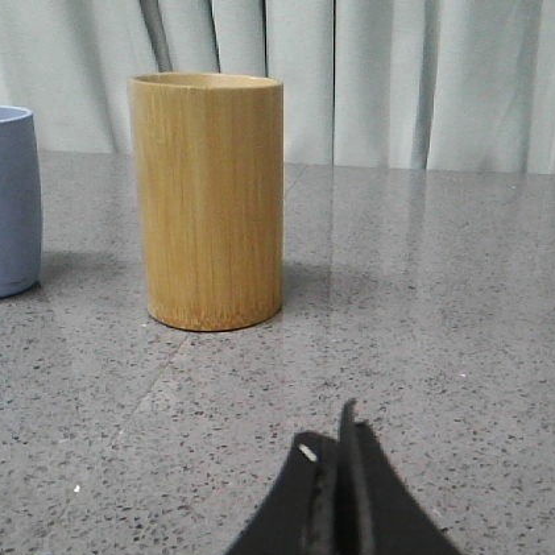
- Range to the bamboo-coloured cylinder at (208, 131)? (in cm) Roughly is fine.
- Close to 32 cm.
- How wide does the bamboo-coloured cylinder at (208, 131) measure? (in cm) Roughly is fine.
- Looks like 7 cm.
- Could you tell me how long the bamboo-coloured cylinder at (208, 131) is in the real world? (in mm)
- 148 mm, roughly.
